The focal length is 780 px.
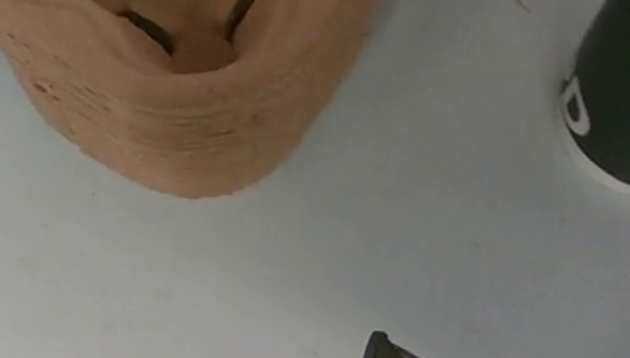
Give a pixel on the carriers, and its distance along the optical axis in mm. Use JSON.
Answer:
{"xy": [190, 11], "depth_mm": 239}

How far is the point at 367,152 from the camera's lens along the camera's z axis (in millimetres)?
310

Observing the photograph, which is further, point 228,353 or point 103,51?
point 228,353

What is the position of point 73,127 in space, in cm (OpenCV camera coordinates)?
(-7.6, -1.7, 23.8)

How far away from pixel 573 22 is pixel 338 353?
157 millimetres

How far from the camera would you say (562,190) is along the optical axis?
31.1 cm

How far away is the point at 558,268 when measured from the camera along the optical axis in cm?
30.2

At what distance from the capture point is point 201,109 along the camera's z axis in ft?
0.630

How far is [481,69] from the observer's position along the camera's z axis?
1.064 feet

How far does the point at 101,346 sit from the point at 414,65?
16.2 cm

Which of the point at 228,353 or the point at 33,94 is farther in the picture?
the point at 228,353

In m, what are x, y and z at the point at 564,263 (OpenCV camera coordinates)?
(0.087, 0.031, 0.302)

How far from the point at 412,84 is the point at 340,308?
9.2 cm

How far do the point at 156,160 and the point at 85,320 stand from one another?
90 mm

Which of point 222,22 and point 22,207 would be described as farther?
point 22,207

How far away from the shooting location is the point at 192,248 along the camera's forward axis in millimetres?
293

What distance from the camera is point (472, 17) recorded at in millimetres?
331

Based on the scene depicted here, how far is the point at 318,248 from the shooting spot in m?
0.297
